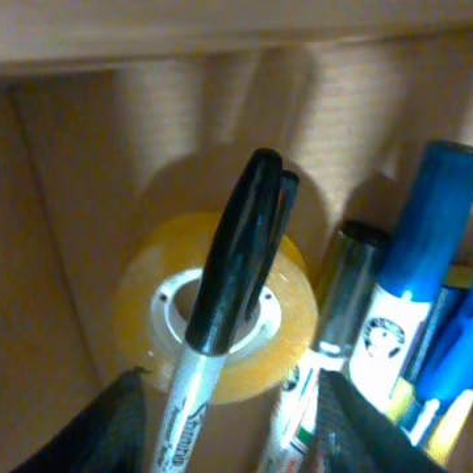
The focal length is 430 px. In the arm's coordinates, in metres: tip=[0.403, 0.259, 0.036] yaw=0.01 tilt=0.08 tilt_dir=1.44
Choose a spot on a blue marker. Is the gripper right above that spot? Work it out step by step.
Blue marker: at (457, 359)
Going straight down, the gripper lands at: (232, 301)
Error right in the image ≈ 0.060 m
Error up in the image ≈ -0.004 m
Image right, in the arm's axes = (cos(yaw), sin(yaw)) = (cos(0.01), sin(0.01)) = (1.000, 0.010)
Image up, in the arm's axes = (-sin(yaw), cos(yaw)) = (-0.010, 1.000)
Move = error right · image right + error up · image up = 0.060 · (1.000, 0.010) + (-0.004) · (-0.010, 1.000) = (0.060, -0.003) m
Goal = tip + move = (0.403, 0.259) + (0.060, -0.003) = (0.463, 0.256) m
Length of the move = √(0.060² + (-0.003)²) = 0.060 m
Lined up (within 0.02 m)? 0.060 ≥ 0.02, so no
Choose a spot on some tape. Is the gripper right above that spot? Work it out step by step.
Tape: at (163, 271)
Going straight down, the gripper lands at: (232, 301)
Error right in the image ≈ -0.019 m
Error up in the image ≈ 0.017 m
Image right, in the arm's axes = (cos(yaw), sin(yaw)) = (cos(0.01), sin(0.01)) = (1.000, 0.010)
Image up, in the arm's axes = (-sin(yaw), cos(yaw)) = (-0.010, 1.000)
Move = error right · image right + error up · image up = -0.019 · (1.000, 0.010) + 0.017 · (-0.010, 1.000) = (-0.019, 0.017) m
Goal = tip + move = (0.403, 0.259) + (-0.019, 0.017) = (0.384, 0.276) m
Length of the move = √((-0.019)² + 0.017²) = 0.025 m
Lined up (within 0.02 m)? 0.025 ≥ 0.02, so no
